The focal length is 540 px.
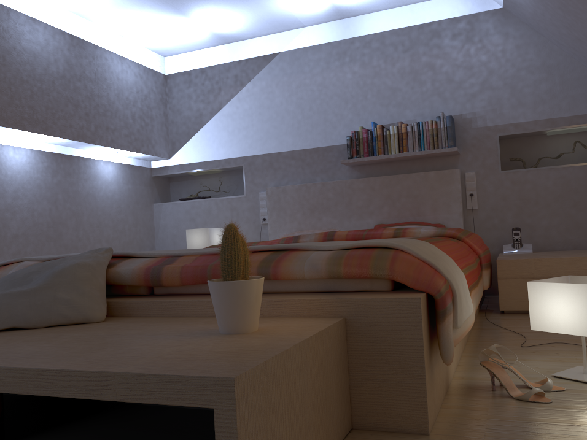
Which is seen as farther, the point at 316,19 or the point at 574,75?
the point at 316,19

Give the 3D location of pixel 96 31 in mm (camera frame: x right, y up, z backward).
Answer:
(-1620, 1546, -4466)

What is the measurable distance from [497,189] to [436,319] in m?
2.97

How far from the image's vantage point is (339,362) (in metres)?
1.43

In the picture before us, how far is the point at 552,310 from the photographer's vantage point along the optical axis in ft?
6.00

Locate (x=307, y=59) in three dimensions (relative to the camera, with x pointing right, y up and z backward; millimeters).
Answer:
(121, 1408, -4792)

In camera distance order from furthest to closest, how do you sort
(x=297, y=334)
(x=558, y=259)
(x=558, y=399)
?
(x=558, y=259) → (x=558, y=399) → (x=297, y=334)

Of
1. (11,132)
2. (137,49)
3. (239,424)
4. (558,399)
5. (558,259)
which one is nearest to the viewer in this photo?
(239,424)

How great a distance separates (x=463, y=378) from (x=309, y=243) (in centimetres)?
72

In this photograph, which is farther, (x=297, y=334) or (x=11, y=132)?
(x=11, y=132)

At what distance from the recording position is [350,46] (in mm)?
4646

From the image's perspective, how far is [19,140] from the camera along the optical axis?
3.97 metres

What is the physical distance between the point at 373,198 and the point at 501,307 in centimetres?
149

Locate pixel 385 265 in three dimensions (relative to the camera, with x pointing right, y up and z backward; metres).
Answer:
(0.26, -0.13, -1.56)

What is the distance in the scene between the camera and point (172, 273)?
1.81 meters

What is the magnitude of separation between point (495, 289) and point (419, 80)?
1.76 meters

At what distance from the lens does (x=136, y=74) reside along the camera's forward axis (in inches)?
194

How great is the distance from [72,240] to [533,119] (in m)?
3.71

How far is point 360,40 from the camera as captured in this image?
15.1ft

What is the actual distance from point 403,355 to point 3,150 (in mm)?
3448

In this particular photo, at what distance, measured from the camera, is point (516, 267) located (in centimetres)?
327

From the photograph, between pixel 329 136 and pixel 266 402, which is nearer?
pixel 266 402

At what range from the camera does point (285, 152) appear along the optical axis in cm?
486
